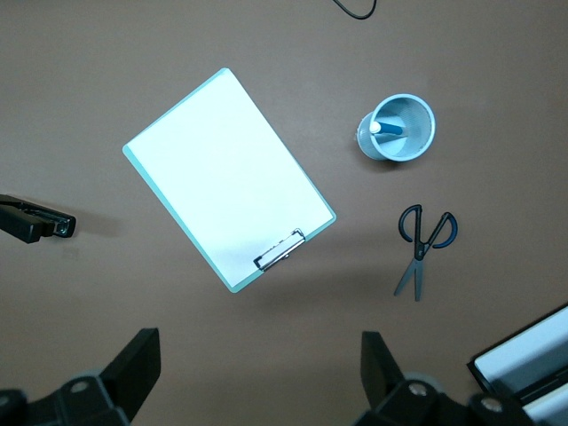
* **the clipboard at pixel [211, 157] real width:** 22.0 cm.
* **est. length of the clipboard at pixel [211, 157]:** 30.9 cm.
